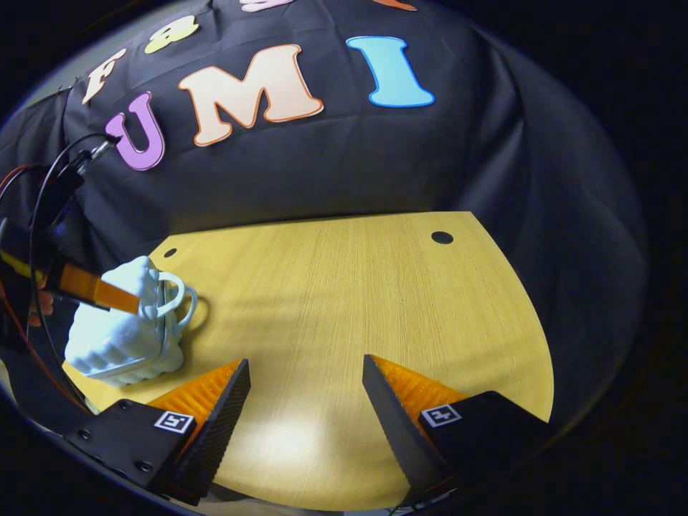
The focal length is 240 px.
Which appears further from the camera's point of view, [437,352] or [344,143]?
[344,143]

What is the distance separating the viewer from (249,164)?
0.557 metres

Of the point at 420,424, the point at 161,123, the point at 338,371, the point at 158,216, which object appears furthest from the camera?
the point at 158,216

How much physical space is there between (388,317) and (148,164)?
87.9cm

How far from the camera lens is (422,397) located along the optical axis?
0.294 feet

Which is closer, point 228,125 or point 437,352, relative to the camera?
point 437,352

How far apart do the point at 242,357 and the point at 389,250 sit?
1.312ft

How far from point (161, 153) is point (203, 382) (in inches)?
30.67

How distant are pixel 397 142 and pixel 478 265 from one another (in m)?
0.386

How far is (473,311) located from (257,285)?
17.53 inches

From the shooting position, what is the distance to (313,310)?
0.410 meters

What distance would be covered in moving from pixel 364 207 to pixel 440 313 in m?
0.408

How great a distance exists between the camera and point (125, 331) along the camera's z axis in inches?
7.58

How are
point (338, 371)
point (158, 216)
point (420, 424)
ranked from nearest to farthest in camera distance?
point (420, 424) < point (338, 371) < point (158, 216)

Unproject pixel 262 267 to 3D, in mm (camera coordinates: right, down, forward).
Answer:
(-197, 25, 533)

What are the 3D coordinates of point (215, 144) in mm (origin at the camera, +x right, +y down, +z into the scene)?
(-343, -373, 503)

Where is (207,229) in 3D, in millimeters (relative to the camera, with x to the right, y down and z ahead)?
(-496, -126, 738)

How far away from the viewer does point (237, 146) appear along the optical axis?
1.692ft

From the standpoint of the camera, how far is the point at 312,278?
484mm

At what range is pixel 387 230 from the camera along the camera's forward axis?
1.978 feet

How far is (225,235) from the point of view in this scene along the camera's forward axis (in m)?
0.703

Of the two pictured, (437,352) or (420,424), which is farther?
(437,352)

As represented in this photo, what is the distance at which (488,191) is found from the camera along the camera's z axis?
1.937 feet
